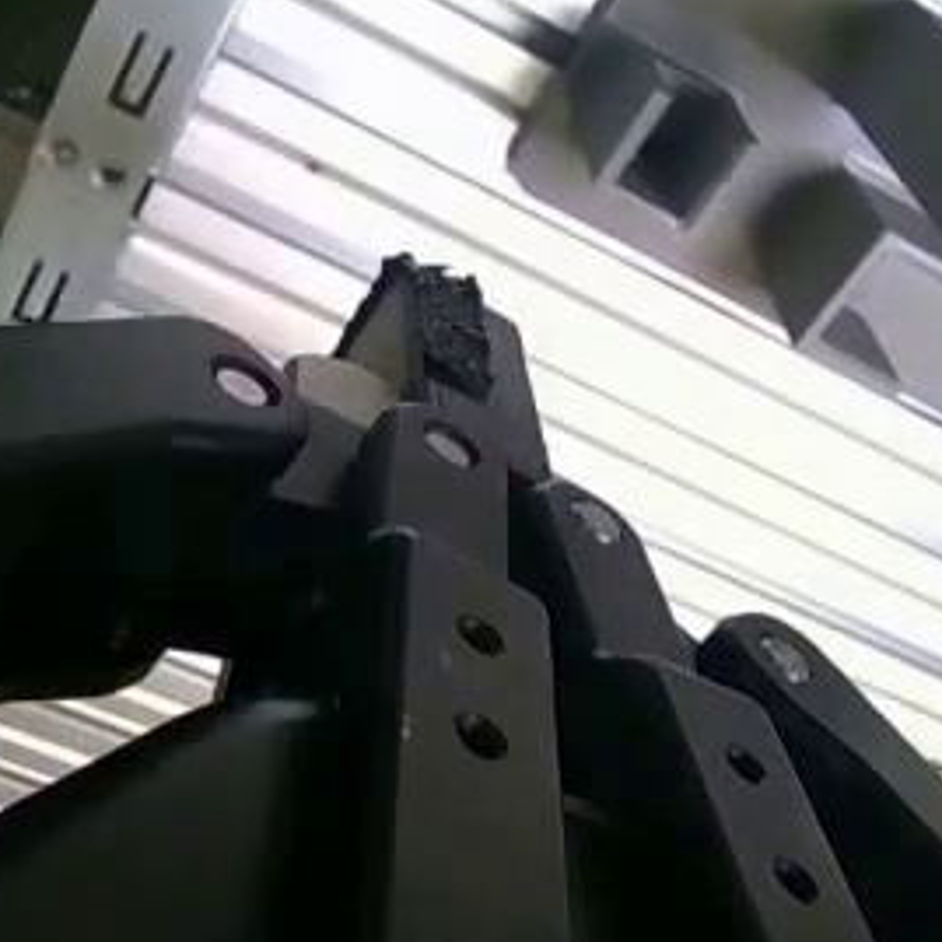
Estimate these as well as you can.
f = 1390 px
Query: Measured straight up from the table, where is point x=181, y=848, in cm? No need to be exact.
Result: 30
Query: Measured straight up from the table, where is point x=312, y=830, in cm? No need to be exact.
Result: 29
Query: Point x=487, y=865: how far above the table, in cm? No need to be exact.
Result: 30
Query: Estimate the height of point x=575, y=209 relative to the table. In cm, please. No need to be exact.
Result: 0
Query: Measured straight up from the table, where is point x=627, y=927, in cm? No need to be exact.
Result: 29
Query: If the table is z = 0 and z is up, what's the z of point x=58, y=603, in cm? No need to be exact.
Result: 27
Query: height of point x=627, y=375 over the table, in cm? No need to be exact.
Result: 0
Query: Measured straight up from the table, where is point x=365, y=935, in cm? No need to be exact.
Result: 30
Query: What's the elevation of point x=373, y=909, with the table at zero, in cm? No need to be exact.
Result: 30
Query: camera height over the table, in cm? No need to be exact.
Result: 34
